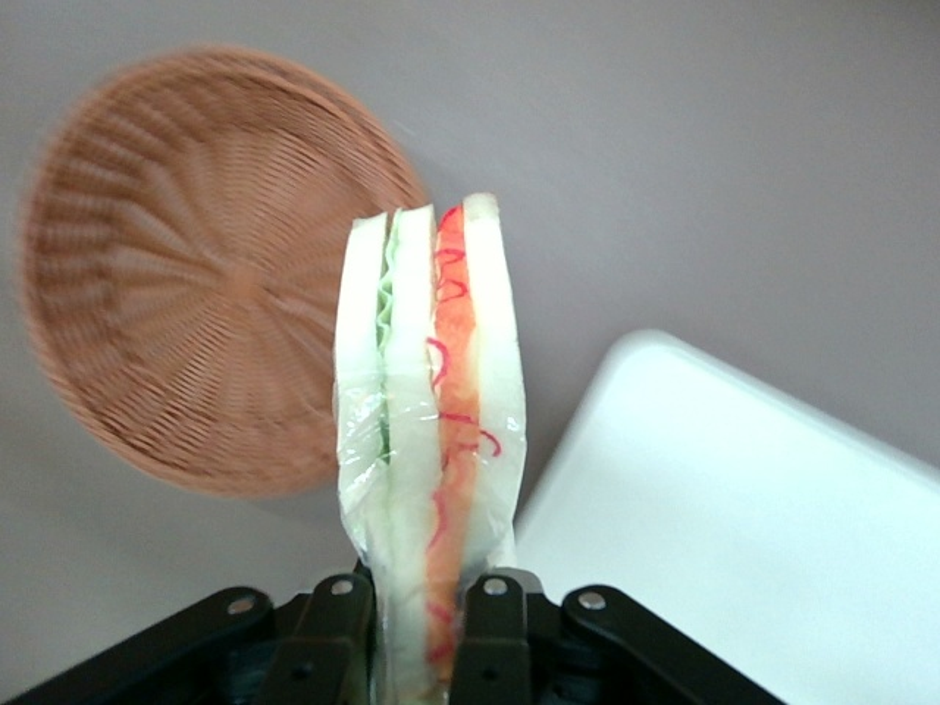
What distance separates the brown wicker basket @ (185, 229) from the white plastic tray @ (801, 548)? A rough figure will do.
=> About 51 cm.
